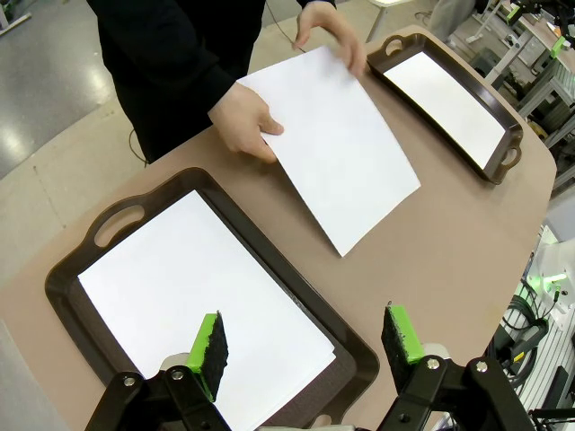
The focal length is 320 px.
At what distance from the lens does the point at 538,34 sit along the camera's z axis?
1.283 meters

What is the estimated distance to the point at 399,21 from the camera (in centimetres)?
238.8

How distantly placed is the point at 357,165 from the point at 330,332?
0.830 ft

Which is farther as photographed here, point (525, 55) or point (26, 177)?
point (525, 55)

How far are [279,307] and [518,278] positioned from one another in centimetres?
48.8

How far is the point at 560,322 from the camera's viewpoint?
26.88 inches

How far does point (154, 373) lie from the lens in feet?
1.171

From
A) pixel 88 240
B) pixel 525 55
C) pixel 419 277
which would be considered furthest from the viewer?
pixel 525 55

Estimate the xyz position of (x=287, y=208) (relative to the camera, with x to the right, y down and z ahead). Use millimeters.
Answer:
(-9, -33, 478)

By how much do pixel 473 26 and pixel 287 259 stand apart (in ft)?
12.449

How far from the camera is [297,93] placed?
1.470ft

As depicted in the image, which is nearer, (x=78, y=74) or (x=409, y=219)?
(x=409, y=219)

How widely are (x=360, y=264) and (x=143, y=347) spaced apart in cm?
32.6

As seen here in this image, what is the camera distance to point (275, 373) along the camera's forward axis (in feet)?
1.282

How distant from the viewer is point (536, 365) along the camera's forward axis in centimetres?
64.0

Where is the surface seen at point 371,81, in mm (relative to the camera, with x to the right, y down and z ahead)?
(167, -318, 624)

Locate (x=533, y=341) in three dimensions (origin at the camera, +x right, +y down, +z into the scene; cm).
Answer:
(58.9, 27.1, 60.7)

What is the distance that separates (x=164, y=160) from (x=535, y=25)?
2.293 metres

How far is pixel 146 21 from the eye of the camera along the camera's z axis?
302 millimetres

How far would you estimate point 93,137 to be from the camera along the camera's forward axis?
1368 mm

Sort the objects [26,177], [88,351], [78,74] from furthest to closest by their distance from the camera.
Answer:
1. [78,74]
2. [26,177]
3. [88,351]

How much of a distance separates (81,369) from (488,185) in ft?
2.606

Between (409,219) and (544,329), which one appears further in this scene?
(544,329)
